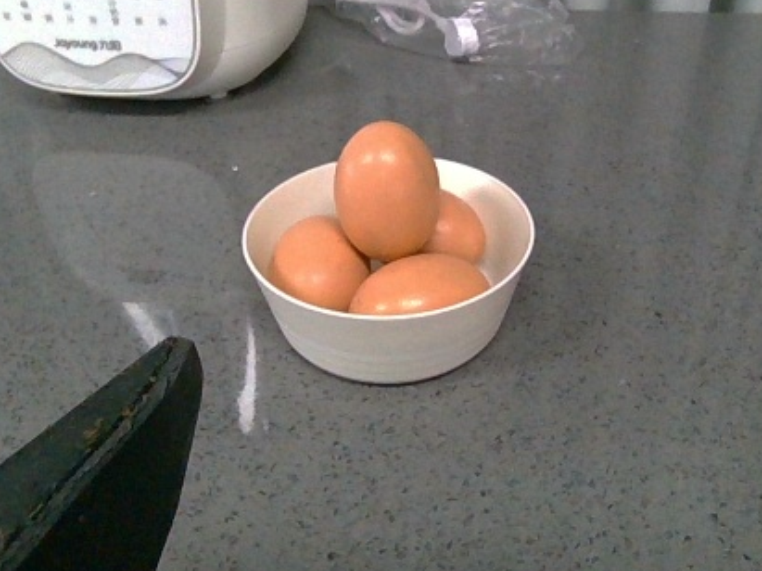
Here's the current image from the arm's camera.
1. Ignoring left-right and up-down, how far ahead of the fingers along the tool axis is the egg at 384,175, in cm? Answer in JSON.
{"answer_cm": 17.5}
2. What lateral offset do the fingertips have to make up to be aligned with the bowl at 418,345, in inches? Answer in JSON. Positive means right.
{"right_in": -0.4}
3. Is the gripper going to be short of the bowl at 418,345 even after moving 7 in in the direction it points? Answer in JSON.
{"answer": false}
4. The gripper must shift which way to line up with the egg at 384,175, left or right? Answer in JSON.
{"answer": "left"}
